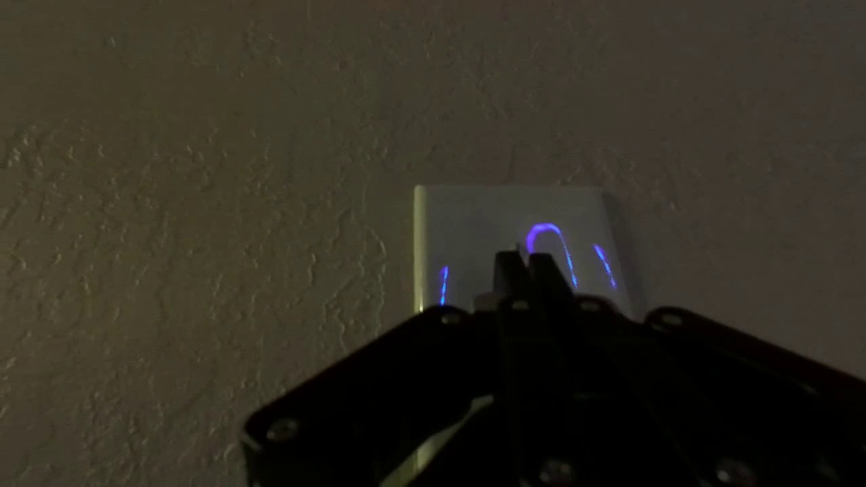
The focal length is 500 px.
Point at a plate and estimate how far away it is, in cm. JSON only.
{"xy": [467, 222], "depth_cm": 20.6}
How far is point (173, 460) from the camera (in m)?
0.16
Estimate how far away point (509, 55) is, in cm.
26.1
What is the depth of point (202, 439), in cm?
16.3
